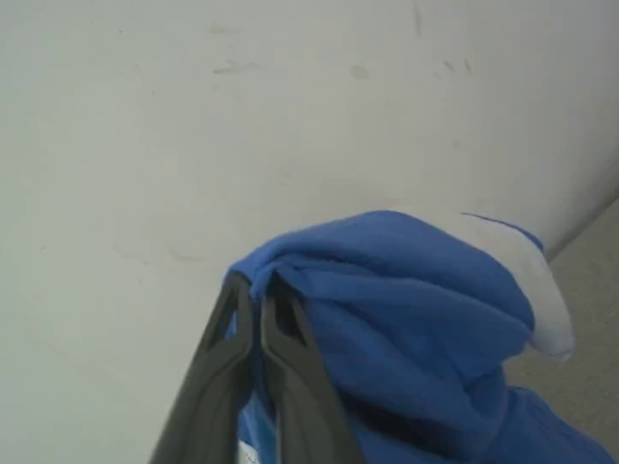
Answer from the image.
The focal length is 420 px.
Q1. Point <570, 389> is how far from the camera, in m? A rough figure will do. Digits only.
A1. 0.36

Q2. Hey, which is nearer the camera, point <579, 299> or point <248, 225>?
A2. point <248, 225>

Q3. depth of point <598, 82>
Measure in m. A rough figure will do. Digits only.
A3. 0.44

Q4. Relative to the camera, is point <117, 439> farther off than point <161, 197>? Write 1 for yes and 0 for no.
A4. 1

